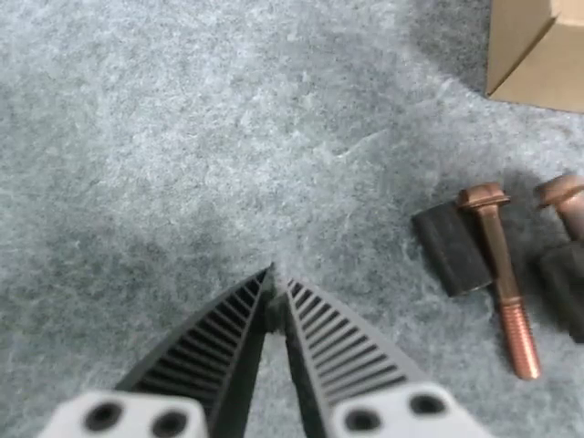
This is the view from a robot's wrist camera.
Camera-to-point (280,117) range?
~17.7 cm
Which is the more distant of point (335,388) and point (86,290)?
Point (86,290)
Estimate the camera's range to point (3,339).
~15.3 cm
How far does the camera sit from point (284,46)?
~18.6 cm
For this image, determine the depth of point (491,287).
~15.7 cm
From the camera, how far is point (277,366)?
~15.1 cm
how far is it point (335,388) to point (3,339)
~13.5 cm
